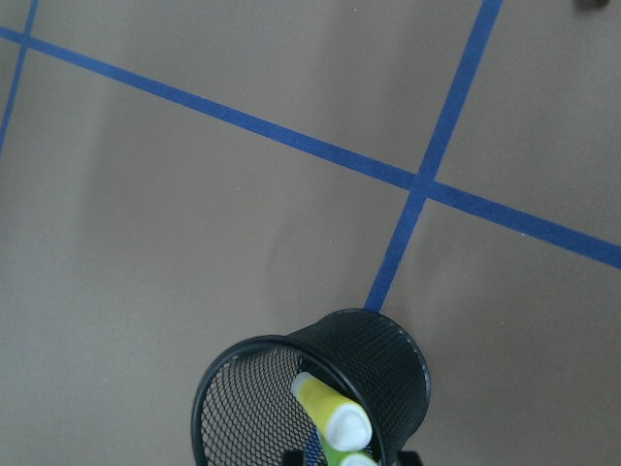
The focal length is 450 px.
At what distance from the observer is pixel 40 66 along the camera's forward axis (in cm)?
40.5

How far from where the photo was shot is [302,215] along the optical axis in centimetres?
28.5

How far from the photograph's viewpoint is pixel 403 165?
256 millimetres

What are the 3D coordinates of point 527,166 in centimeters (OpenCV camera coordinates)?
(11.0, -3.3, 22.8)

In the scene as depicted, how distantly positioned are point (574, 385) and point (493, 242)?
0.079 metres

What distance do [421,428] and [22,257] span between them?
379mm

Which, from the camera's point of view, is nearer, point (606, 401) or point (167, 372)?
point (606, 401)

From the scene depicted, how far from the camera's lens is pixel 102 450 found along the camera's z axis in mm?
367

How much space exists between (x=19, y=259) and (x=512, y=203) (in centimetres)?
42.2

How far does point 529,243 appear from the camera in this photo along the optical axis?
0.227m

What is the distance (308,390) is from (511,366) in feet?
0.370

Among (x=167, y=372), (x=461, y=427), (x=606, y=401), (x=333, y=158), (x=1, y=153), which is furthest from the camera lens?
(x=1, y=153)

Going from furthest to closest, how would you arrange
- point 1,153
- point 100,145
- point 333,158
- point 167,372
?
point 1,153 > point 100,145 > point 167,372 > point 333,158

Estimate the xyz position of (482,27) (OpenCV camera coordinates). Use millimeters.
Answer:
(91, -108, 237)

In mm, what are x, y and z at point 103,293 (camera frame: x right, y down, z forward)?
(-170, 51, 366)

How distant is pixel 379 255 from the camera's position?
0.859ft

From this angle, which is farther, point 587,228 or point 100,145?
point 100,145

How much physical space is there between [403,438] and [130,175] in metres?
0.274

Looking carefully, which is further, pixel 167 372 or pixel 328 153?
pixel 167 372

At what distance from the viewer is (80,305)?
37.9cm

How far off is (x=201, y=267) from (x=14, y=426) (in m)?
0.278

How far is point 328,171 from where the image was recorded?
0.908 ft

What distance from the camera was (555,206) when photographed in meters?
0.222
